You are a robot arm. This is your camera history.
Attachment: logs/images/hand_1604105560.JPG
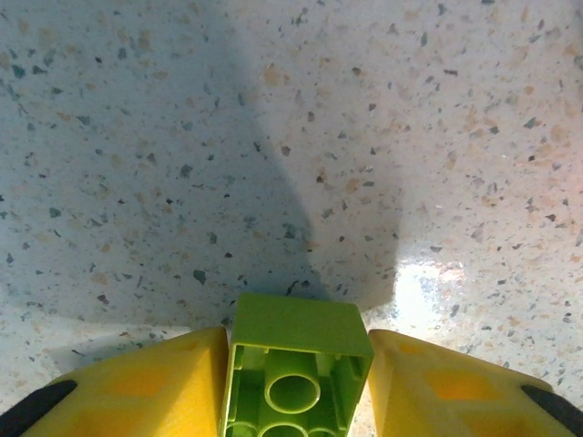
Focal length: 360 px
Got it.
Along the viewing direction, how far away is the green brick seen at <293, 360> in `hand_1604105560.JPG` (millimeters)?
Roughly 83 mm
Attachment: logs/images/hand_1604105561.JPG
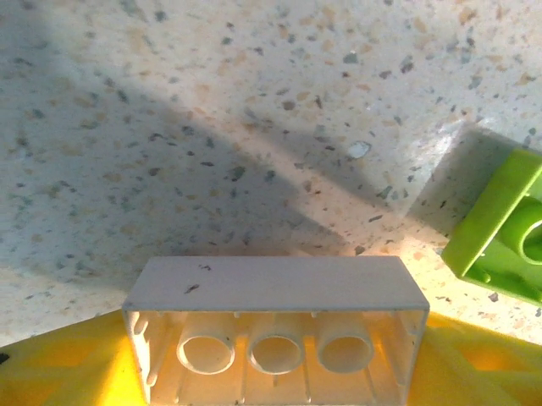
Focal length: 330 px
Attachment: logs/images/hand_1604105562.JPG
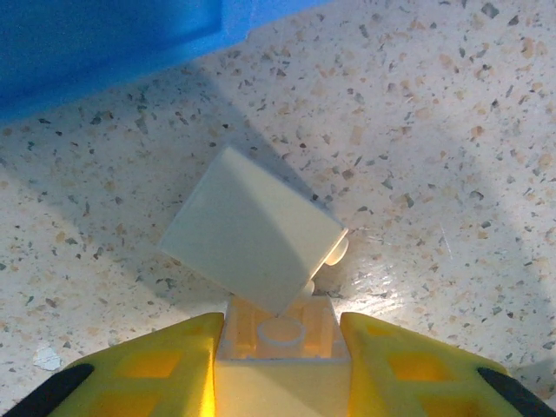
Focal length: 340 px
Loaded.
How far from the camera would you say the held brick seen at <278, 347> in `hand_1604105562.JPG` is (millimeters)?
Roughly 81 mm
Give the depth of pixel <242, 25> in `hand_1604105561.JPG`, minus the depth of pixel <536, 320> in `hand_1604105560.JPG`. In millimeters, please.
-36 mm
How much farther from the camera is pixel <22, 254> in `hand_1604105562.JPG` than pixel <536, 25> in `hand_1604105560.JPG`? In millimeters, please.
22 mm
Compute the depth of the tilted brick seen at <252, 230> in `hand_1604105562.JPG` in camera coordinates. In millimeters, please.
Roughly 85 mm
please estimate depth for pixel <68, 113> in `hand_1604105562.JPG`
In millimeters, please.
Roughly 90 mm
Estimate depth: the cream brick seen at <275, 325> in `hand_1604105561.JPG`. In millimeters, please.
Roughly 74 mm
